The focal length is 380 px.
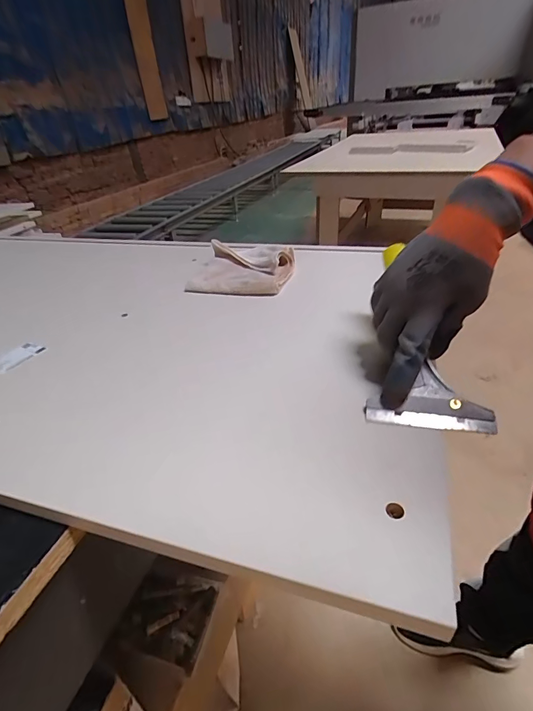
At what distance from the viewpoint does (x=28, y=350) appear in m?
0.458

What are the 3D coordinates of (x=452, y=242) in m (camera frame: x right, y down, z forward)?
(0.149, -0.091, 0.301)

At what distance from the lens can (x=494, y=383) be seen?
5.308 feet

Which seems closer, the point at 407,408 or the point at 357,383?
the point at 407,408

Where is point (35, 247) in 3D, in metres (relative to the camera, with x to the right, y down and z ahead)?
(-0.559, -0.260, 0.907)

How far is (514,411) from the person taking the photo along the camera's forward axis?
150.1cm

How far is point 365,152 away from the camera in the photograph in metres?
2.351

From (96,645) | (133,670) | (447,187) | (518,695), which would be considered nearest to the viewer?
(96,645)

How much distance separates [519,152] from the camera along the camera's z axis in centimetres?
31.3

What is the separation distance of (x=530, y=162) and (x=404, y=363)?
18.9 centimetres

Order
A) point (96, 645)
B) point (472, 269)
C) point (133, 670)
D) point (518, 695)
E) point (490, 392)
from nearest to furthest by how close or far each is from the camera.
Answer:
point (472, 269), point (96, 645), point (133, 670), point (518, 695), point (490, 392)

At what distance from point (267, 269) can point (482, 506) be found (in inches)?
48.15

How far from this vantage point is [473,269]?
0.968 ft

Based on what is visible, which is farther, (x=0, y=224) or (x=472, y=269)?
(x=0, y=224)

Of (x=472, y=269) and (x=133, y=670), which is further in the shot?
(x=133, y=670)

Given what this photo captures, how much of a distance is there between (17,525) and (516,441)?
1.601 m

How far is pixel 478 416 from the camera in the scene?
0.300m

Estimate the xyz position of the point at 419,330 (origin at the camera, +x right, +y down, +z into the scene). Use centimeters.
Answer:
(12.5, -2.0, 30.6)

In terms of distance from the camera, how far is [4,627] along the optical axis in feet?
0.769

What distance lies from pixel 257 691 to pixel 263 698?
17mm

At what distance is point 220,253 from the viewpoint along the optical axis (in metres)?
0.633

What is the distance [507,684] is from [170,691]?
702 mm

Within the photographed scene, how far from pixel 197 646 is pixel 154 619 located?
77mm
